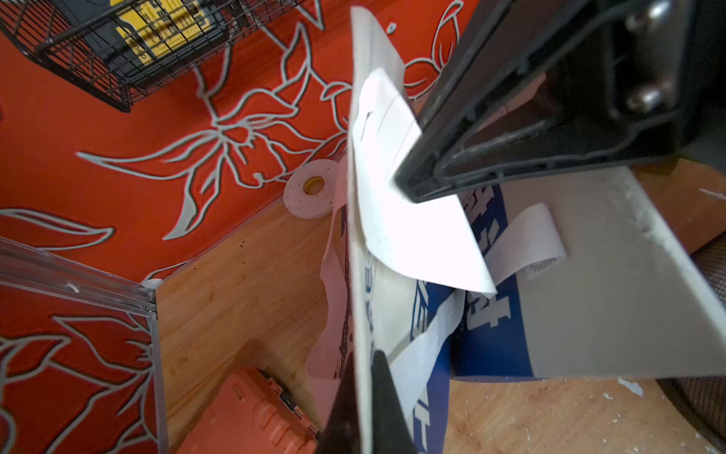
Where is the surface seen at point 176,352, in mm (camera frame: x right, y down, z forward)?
(-290, 188, 384)

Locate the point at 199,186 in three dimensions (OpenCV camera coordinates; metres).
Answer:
(-0.278, -0.051, 0.419)

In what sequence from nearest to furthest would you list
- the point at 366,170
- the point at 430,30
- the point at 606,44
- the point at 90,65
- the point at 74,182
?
the point at 606,44 < the point at 366,170 < the point at 90,65 < the point at 74,182 < the point at 430,30

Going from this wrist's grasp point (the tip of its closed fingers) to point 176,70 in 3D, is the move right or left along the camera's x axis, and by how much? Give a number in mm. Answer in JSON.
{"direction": "left", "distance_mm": 154}

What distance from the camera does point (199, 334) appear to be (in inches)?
15.29

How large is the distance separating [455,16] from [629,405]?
0.588 meters

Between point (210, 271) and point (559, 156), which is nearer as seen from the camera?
point (559, 156)

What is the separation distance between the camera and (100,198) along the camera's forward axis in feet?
1.167

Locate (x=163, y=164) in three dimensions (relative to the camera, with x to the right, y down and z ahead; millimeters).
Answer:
(-300, -76, 372)

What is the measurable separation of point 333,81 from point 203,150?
233 mm

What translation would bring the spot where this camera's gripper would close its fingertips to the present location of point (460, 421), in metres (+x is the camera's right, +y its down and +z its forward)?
(0.097, 0.147, 0.171)

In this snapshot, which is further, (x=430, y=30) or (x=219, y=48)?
(x=430, y=30)

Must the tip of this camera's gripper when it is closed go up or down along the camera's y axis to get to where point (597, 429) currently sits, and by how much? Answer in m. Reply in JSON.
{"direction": "down", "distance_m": 0.135}

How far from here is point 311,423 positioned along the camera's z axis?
27.4cm

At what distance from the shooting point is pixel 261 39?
34.7cm

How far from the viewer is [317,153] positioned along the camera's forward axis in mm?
502

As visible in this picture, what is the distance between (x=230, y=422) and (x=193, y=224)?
1.026 feet

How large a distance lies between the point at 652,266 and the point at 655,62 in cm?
5.4

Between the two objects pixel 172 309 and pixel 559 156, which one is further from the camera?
pixel 172 309

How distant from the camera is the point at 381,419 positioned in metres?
0.063

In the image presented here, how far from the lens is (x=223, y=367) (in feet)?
1.167

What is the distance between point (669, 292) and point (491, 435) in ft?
0.859

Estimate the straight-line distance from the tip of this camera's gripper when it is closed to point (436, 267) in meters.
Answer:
0.044

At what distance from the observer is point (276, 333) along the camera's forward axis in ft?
1.181

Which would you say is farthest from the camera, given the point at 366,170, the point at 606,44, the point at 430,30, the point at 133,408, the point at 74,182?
the point at 430,30

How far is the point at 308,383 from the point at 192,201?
0.330 m

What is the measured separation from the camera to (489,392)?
272 mm
